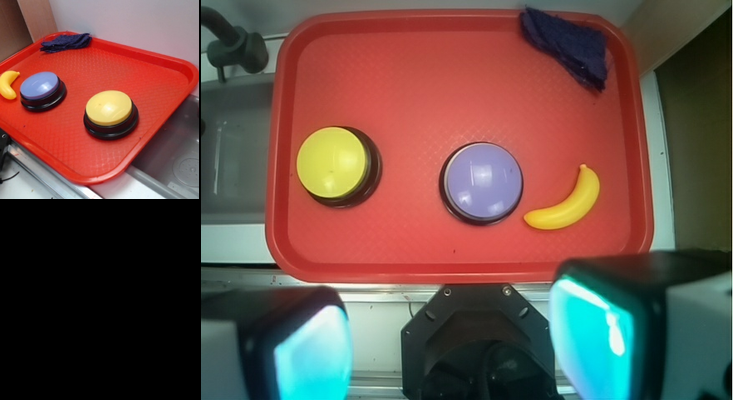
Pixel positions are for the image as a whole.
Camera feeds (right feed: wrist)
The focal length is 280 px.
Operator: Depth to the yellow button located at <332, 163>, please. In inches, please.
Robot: Roughly 10.3 in.
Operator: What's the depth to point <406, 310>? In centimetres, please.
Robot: Roughly 28.5 cm.
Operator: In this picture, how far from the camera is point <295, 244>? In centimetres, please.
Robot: Roughly 28.7 cm.
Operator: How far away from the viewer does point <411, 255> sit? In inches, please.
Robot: Roughly 11.4 in.
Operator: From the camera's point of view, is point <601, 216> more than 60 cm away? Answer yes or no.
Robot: No.
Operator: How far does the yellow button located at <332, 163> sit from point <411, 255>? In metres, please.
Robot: Roughly 0.121 m.
